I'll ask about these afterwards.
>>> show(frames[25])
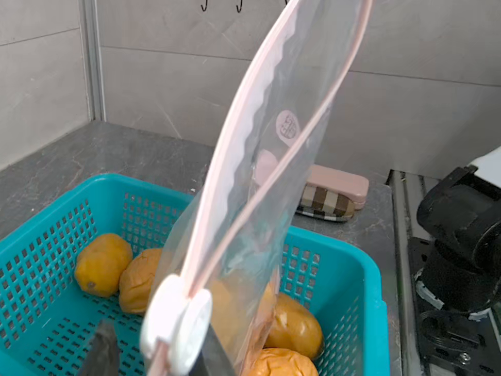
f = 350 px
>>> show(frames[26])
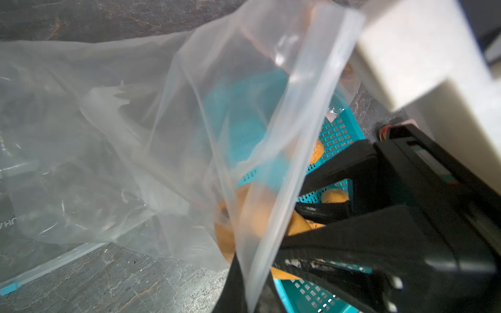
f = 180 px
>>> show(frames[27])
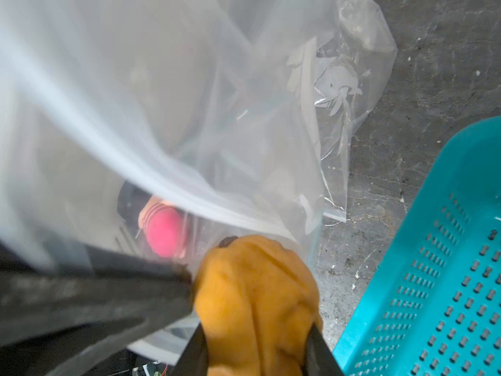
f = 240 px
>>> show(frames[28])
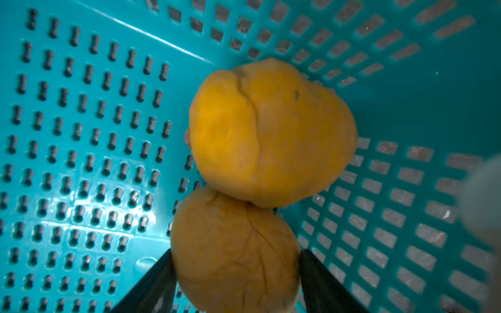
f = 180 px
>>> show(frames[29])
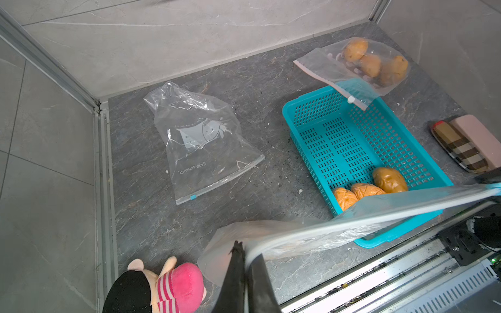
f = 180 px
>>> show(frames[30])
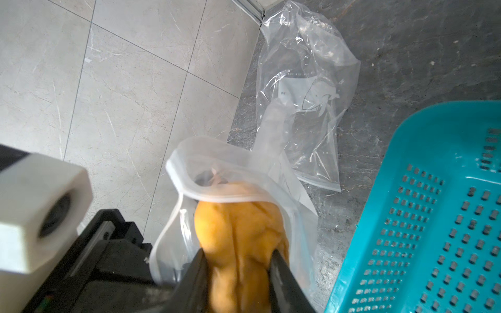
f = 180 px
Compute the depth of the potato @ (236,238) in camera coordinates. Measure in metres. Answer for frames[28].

0.078m.

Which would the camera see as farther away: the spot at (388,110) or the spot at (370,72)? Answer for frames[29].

The spot at (370,72).

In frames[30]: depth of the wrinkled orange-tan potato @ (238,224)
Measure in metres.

0.080m.

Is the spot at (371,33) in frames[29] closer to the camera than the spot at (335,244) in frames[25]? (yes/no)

No.

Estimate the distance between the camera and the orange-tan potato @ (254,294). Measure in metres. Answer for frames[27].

0.080m.

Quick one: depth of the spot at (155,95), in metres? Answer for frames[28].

0.103m.

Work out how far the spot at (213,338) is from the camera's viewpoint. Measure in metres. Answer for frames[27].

0.077m.

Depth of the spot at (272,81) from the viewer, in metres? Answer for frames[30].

0.421m.

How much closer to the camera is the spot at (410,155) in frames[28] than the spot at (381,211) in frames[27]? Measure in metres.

0.183m.

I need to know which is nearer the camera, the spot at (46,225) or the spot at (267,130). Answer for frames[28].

The spot at (267,130).

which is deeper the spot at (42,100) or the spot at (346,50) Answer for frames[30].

The spot at (42,100).

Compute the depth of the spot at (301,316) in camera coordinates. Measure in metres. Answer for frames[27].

0.079m.

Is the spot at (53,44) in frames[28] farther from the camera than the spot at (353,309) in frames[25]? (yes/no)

No.

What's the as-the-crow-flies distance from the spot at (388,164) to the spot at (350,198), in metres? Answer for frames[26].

0.039m.

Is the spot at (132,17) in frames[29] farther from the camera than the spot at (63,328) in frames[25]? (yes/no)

Yes.

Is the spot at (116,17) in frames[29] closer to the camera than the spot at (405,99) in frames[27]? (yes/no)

No.

